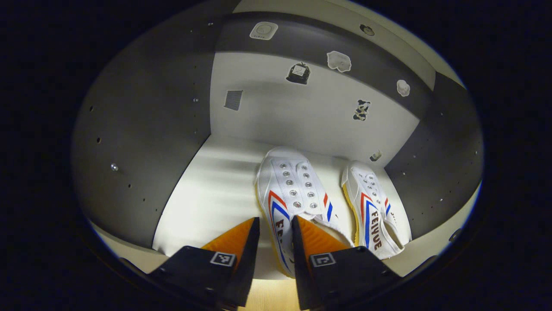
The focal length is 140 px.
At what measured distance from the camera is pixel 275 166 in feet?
0.66

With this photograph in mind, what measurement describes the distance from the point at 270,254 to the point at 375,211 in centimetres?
15.8

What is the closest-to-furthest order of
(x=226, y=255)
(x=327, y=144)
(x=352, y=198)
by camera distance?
(x=226, y=255) → (x=352, y=198) → (x=327, y=144)

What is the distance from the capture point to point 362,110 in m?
0.22

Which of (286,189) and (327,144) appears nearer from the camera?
(286,189)

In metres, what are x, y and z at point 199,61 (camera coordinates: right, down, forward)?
(-0.110, -0.155, 0.131)

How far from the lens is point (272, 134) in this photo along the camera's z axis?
0.904 ft

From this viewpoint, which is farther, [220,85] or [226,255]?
[220,85]

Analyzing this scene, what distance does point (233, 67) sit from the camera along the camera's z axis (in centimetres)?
17.8

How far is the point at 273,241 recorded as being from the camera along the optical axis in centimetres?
12.5

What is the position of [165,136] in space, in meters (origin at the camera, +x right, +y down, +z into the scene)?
(-0.133, -0.028, 0.127)

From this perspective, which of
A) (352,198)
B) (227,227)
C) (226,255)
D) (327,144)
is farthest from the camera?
(327,144)

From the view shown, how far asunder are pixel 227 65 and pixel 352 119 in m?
0.26

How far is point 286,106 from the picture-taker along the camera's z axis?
0.757 ft

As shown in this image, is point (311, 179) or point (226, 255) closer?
point (226, 255)

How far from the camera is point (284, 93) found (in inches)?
8.40

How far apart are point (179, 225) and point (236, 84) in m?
0.26

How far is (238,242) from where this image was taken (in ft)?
0.27

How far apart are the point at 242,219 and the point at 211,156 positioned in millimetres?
136

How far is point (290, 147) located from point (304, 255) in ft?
0.82

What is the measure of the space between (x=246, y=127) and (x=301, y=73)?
15.6 centimetres

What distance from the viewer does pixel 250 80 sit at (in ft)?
0.65

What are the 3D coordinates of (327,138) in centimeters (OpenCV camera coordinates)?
(11.2, -4.2, 27.8)
